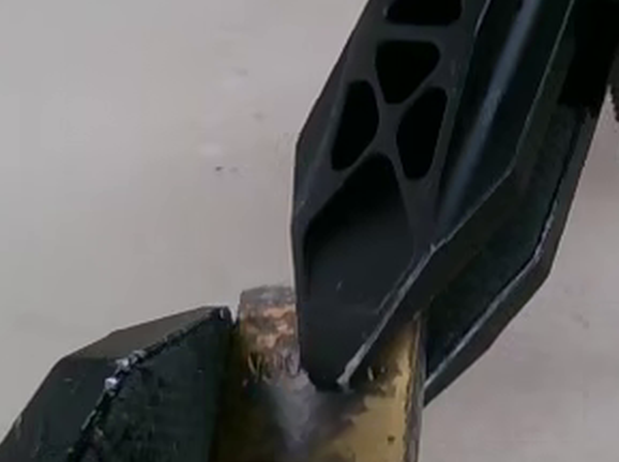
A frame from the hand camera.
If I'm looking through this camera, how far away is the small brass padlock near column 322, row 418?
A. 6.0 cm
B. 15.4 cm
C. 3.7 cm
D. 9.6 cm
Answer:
D. 9.6 cm
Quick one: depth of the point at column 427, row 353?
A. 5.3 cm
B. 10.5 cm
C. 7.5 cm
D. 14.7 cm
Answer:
B. 10.5 cm
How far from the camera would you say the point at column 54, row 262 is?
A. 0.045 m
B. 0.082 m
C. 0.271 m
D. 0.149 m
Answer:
C. 0.271 m
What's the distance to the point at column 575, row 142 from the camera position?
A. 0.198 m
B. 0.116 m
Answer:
B. 0.116 m
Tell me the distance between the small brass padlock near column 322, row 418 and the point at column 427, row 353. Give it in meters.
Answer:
0.017 m
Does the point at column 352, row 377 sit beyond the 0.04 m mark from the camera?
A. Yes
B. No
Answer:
A. Yes
